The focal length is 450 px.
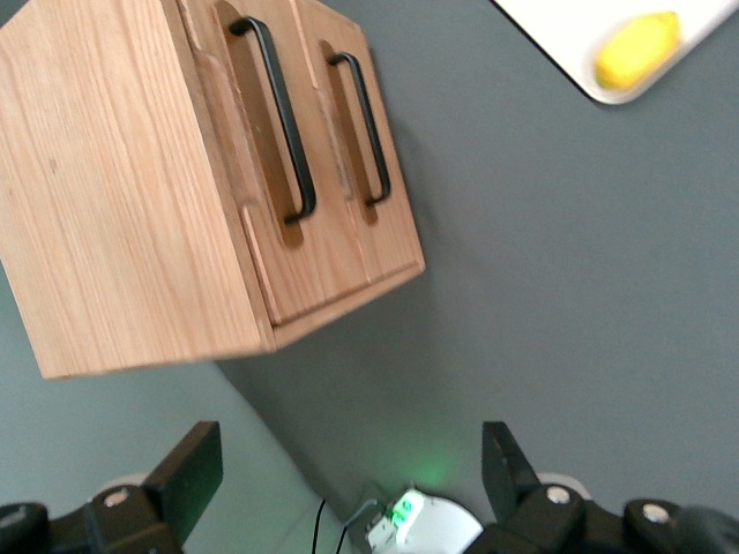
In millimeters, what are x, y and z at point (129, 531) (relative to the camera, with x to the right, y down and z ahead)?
(-48, 49, 86)

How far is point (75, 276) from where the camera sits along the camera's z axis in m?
0.42

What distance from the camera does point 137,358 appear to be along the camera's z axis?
1.309 feet

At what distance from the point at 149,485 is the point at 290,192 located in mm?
296

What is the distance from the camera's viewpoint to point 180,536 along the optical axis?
11.1cm

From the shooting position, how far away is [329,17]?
0.50 metres

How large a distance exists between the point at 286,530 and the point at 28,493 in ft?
1.32

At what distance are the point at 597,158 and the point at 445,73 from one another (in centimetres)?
20.9

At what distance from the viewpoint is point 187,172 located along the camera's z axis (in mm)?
325

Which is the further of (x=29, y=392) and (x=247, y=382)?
(x=247, y=382)

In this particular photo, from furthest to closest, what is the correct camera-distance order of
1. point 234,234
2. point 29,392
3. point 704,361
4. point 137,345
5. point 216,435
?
point 29,392 → point 704,361 → point 137,345 → point 234,234 → point 216,435

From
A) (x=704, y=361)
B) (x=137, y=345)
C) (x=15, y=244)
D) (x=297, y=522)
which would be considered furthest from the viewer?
(x=297, y=522)

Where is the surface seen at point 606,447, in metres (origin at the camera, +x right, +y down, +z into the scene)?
(0.293, 0.214, 0.557)

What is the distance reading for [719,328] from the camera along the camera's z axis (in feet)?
1.56

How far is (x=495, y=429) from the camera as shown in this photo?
12.9 cm

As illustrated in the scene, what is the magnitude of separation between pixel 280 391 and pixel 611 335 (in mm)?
548

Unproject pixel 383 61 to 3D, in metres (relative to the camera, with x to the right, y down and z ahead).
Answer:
(0.012, -0.284, 0.582)

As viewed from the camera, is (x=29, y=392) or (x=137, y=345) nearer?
(x=137, y=345)

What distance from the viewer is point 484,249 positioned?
1.888 ft

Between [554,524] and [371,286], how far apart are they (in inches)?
15.44

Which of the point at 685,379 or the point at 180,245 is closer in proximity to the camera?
the point at 180,245

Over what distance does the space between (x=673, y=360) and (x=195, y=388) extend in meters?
0.74

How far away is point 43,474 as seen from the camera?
62.2 centimetres
